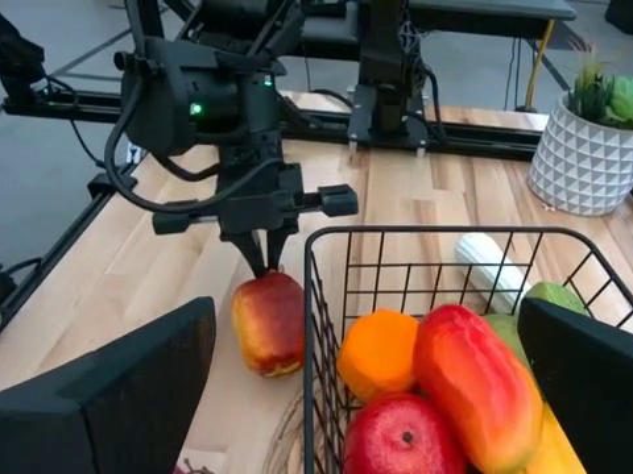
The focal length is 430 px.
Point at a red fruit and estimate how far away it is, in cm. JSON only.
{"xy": [398, 439], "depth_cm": 25.6}
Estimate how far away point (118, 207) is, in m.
0.541
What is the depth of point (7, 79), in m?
0.670
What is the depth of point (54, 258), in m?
0.468
